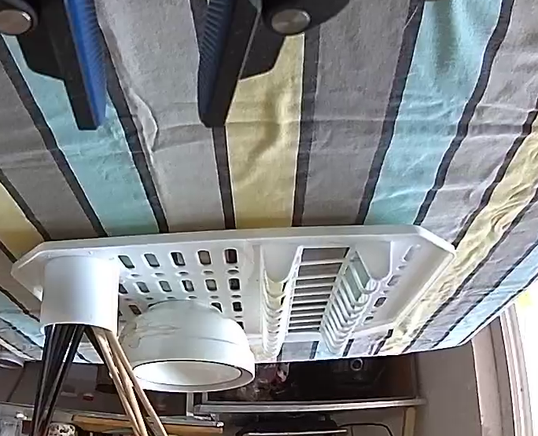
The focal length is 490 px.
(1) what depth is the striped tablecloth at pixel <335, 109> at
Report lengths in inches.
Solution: 10.7 inches
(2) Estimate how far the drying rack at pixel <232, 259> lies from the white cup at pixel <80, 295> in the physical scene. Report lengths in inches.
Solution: 5.3 inches
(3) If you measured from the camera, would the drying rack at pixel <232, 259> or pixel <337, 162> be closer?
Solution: pixel <337, 162>
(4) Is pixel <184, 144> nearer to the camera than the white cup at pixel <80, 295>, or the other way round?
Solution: pixel <184, 144>
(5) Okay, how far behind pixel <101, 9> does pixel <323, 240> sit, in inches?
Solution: 7.2 inches
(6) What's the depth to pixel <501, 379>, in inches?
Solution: 47.8 inches
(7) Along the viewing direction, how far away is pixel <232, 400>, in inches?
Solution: 55.2 inches
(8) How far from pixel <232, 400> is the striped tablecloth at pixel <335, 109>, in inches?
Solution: 51.0 inches
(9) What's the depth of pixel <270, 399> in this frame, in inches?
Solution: 58.4 inches
